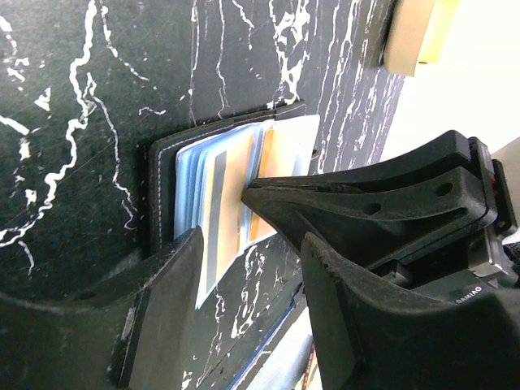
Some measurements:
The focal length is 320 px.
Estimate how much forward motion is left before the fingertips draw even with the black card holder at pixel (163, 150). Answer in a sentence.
Measured along the approach axis, the fingertips are short of the black card holder at pixel (163, 150) by 0.5 inches.

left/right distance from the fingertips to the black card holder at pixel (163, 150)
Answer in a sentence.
The lateral move that lines the hand up with the black card holder at pixel (163, 150) is 1.3 inches to the left.

